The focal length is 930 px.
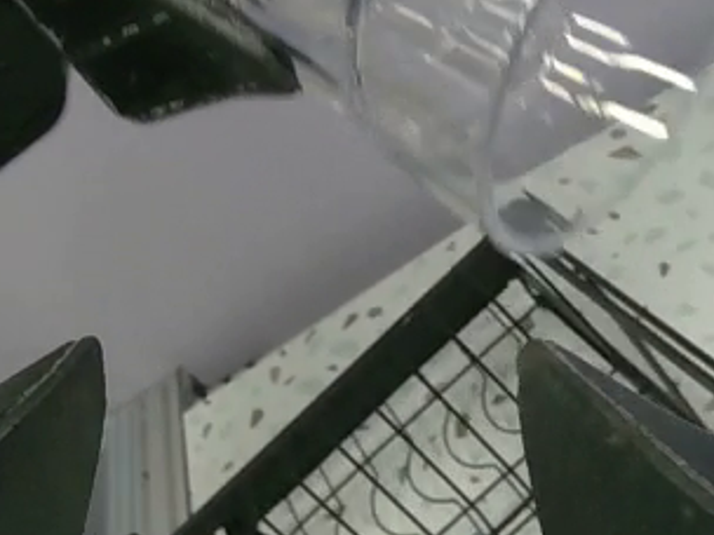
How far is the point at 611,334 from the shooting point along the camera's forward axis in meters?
0.66

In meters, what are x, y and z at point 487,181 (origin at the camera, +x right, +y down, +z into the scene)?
(0.023, -0.015, 0.162)

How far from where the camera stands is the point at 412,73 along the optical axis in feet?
0.53

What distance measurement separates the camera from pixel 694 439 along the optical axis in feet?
0.33

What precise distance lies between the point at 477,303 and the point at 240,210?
0.751ft

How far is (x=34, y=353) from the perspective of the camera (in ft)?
2.81

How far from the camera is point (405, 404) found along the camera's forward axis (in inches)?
28.61

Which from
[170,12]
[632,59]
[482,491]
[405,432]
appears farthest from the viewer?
[405,432]

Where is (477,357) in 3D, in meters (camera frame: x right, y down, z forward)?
(0.088, 0.066, 0.686)

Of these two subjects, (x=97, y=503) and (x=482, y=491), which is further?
(x=97, y=503)

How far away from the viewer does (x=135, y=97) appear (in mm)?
243

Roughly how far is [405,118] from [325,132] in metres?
0.61

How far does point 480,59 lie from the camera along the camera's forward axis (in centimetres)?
14.9

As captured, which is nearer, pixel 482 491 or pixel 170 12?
pixel 170 12

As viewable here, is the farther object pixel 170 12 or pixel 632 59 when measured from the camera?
pixel 170 12

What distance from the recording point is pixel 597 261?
0.70 metres

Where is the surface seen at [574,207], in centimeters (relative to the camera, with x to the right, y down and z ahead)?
(4.3, -1.2, 18.5)

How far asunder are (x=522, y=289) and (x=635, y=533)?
0.64 m

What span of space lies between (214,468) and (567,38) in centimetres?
69.7

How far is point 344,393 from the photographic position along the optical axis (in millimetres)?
687

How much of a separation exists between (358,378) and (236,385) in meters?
0.21

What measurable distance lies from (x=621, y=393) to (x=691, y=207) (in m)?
0.61

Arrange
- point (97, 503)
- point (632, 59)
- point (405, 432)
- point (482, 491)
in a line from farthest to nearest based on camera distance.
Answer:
point (97, 503), point (405, 432), point (482, 491), point (632, 59)
